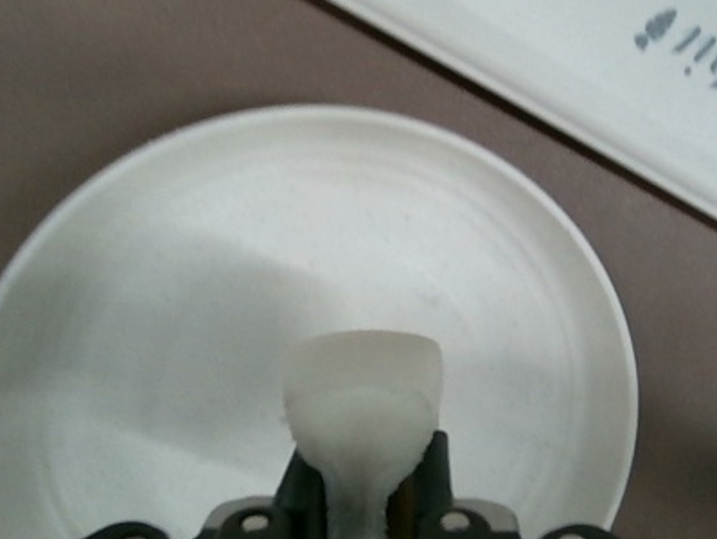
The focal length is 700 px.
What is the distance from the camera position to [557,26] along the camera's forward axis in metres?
0.21

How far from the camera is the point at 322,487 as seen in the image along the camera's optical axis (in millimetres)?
144

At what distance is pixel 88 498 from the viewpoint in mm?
218

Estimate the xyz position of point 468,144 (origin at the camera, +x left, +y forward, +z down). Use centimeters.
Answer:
(-3.1, 19.6, -3.6)

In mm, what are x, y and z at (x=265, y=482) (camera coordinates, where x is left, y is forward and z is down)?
(30, 230, 68)

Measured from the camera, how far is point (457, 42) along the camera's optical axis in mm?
206

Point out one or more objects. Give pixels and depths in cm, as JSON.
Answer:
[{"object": "bun", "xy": [362, 417], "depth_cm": 13.6}, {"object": "plate", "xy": [108, 338], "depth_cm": 21.0}]

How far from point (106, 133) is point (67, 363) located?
0.07m

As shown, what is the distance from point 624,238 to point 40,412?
18.8 cm

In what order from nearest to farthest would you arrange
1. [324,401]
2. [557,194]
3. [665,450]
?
[324,401], [557,194], [665,450]

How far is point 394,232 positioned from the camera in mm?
212

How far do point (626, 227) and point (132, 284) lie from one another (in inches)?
6.20

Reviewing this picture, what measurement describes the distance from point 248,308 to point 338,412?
0.280 ft

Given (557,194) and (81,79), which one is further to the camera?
(557,194)

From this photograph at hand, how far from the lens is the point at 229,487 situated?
9.02 inches

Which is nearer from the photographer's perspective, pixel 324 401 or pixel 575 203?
pixel 324 401

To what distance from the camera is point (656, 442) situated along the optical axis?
248 millimetres

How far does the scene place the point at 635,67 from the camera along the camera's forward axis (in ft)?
0.70
